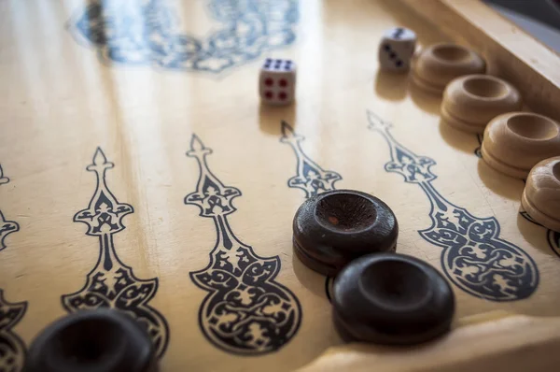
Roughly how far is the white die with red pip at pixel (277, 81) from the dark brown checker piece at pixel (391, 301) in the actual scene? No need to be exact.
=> The segment joining the white die with red pip at pixel (277, 81) and the dark brown checker piece at pixel (391, 301) has a length of 122 mm.
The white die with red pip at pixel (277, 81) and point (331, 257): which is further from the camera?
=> Of the white die with red pip at pixel (277, 81) and point (331, 257), the one with the larger depth is the white die with red pip at pixel (277, 81).
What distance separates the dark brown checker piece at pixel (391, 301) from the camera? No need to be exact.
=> Seen from the camera, the dark brown checker piece at pixel (391, 301) lies at a depth of 220 mm.
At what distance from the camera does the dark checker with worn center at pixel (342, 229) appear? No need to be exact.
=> The camera sees the dark checker with worn center at pixel (342, 229) at a depth of 246 mm.
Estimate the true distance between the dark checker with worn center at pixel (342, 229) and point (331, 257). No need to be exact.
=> Between the dark checker with worn center at pixel (342, 229) and point (331, 257), the distance is 13 mm.
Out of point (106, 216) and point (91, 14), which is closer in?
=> Of point (106, 216) and point (91, 14), nearest the camera position is point (106, 216).
